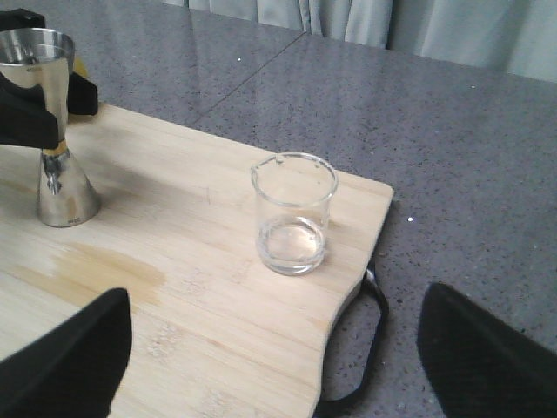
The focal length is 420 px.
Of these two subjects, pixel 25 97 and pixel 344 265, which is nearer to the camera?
pixel 25 97

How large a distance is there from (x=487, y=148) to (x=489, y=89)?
0.135 metres

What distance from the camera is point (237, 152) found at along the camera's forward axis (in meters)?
0.358

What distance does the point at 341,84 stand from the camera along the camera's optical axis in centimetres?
50.4

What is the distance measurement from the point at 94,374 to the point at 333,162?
12.32 inches

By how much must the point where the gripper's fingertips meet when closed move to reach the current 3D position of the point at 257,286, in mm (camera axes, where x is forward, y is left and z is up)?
(136, 15, -20)

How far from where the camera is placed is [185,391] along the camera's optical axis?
8.02 inches

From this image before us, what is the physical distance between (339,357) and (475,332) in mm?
164

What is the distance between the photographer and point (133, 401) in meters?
0.199

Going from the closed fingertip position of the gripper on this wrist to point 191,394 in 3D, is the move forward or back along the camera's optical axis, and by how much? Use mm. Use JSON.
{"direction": "forward", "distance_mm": 86}

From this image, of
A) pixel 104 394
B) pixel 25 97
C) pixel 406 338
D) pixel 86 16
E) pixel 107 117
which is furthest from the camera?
pixel 86 16

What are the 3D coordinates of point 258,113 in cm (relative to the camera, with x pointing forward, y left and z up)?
(44.4, 2.5, 9.0)

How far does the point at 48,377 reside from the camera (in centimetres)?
7.5

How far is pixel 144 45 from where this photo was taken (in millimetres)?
565

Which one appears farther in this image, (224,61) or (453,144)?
(224,61)

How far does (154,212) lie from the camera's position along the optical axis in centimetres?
29.8

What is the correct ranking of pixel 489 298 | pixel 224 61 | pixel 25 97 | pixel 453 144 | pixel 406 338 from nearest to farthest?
1. pixel 25 97
2. pixel 406 338
3. pixel 489 298
4. pixel 453 144
5. pixel 224 61

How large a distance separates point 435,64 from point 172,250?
1.458 feet

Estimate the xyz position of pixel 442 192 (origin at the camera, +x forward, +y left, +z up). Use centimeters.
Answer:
(35.7, -13.4, 0.7)

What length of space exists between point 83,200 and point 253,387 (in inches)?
6.58

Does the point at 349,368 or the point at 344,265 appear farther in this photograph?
the point at 344,265

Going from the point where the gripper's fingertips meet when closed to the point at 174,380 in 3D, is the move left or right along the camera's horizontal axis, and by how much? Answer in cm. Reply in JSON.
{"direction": "left", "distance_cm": 5.2}

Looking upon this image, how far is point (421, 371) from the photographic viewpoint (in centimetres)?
23.5

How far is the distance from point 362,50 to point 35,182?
439 mm

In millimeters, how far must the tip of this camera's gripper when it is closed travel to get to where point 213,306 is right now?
133

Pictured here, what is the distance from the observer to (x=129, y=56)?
53.8cm

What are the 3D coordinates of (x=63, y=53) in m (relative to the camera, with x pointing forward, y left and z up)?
(0.231, 0.117, 0.078)
